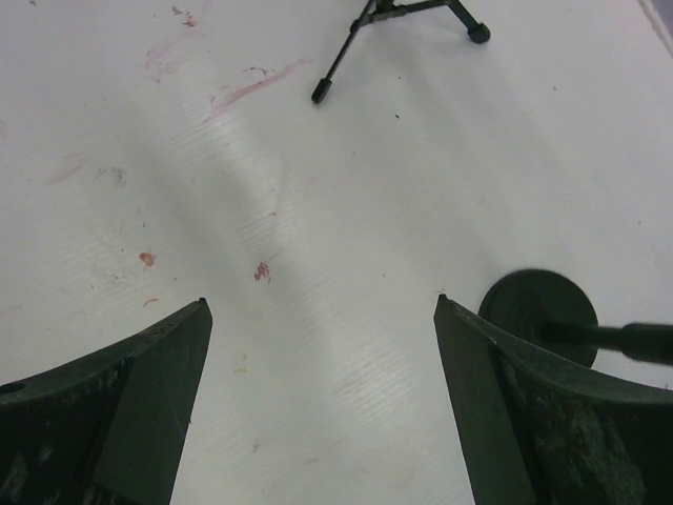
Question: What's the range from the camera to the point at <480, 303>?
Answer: about 365mm

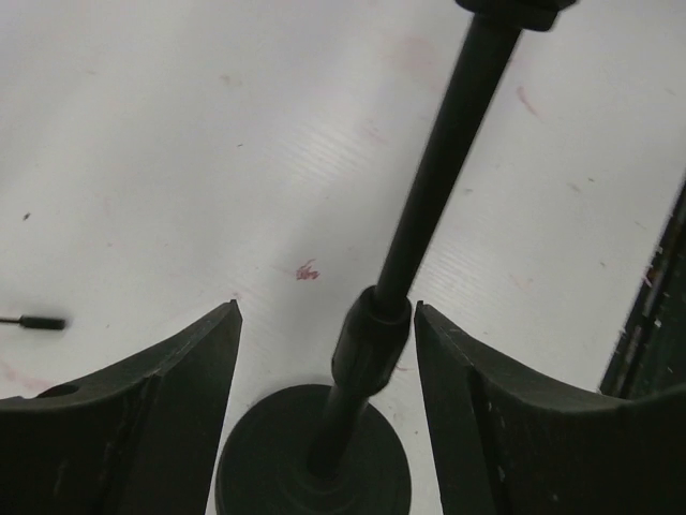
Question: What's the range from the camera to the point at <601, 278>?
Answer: about 331mm

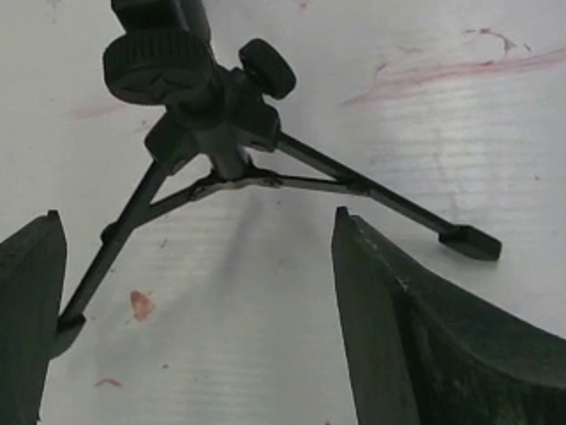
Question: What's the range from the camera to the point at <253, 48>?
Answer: about 223mm

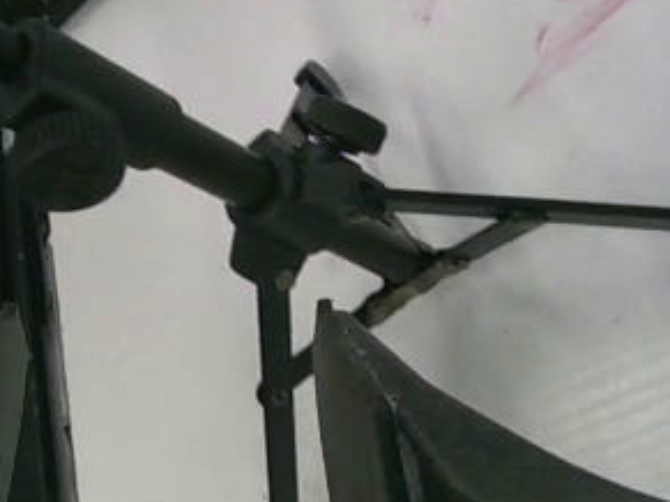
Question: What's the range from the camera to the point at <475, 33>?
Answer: about 311mm

